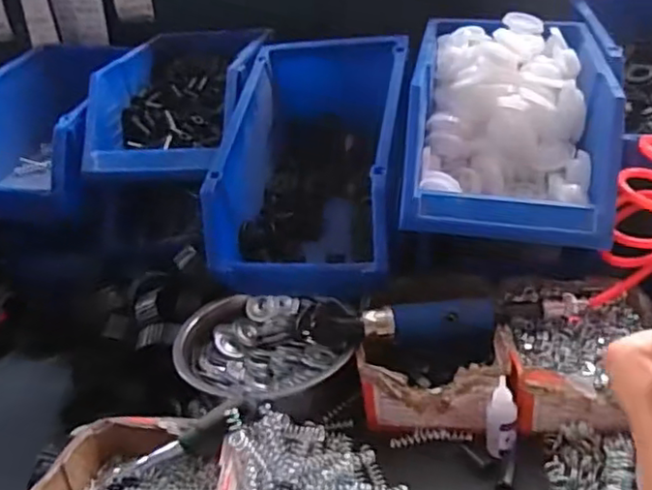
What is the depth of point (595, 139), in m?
0.62
